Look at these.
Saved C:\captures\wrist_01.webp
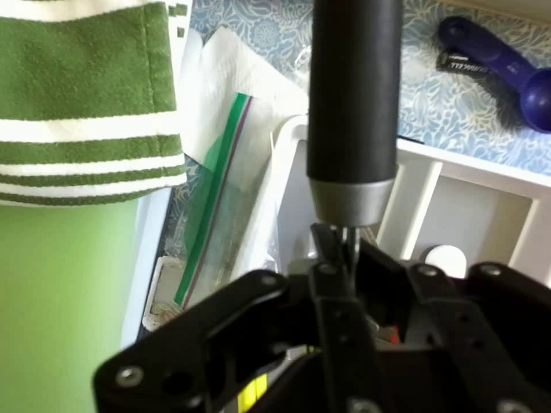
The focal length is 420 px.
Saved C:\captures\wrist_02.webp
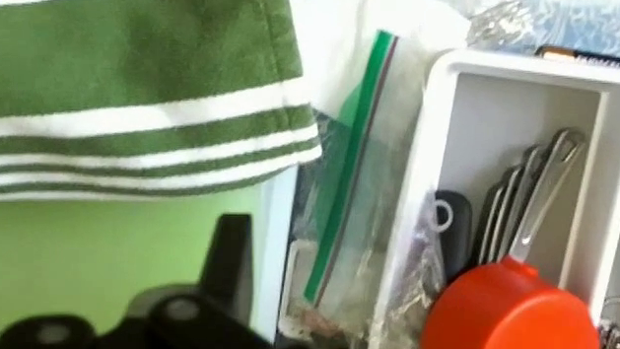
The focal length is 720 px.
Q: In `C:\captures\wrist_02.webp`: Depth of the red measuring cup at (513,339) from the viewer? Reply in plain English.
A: Maybe 372 mm.
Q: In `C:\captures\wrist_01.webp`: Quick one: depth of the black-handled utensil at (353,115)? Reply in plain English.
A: The depth is 133 mm.
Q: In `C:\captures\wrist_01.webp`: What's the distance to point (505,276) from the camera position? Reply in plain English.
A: I'd estimate 124 mm.
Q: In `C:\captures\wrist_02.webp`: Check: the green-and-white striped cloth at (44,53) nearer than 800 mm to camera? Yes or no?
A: Yes
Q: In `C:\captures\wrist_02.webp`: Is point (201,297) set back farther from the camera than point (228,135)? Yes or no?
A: No
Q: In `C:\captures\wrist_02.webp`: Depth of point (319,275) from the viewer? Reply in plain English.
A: Close to 442 mm.
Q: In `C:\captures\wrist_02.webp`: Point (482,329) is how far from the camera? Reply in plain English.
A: 374 mm or so.
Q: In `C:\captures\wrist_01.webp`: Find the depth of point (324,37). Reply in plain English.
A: The depth is 132 mm.
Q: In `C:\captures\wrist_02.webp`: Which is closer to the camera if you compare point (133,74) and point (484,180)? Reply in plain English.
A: Looks like point (133,74).
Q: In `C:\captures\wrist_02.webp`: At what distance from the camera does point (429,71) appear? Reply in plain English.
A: The camera is 385 mm from point (429,71).
